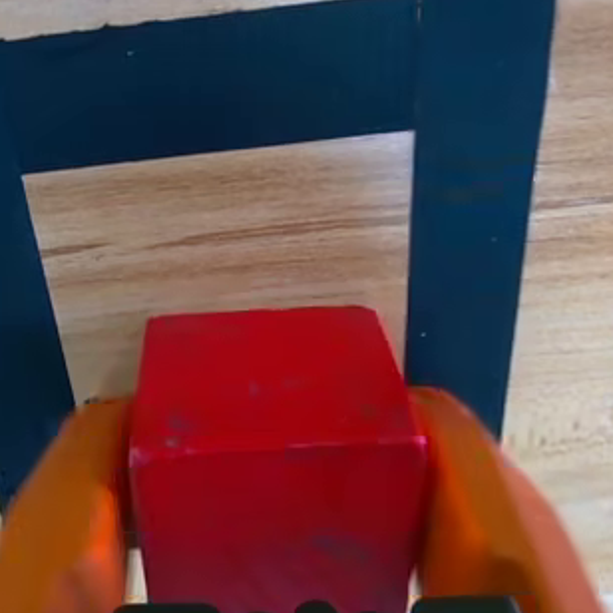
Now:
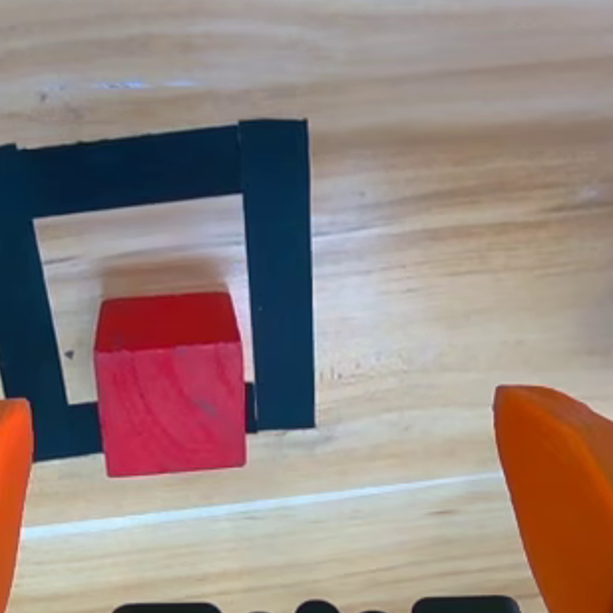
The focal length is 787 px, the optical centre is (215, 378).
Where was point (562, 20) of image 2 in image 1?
out of view
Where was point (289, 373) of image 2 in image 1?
hidden
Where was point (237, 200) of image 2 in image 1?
[404, 142]
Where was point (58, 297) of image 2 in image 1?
[71, 311]
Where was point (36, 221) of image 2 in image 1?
[29, 180]
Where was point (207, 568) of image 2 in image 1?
out of view
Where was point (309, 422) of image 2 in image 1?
hidden
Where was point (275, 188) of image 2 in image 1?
[477, 119]
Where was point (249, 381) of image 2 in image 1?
hidden
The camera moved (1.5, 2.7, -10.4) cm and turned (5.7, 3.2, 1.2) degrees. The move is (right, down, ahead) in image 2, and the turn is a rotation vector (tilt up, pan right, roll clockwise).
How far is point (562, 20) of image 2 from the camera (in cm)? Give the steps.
Same point in image 1: out of view, so can't triangulate
Depth ~ 21.6 cm
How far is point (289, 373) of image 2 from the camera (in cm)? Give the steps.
Same point in image 1: hidden, so can't triangulate
Depth ~ 25.8 cm
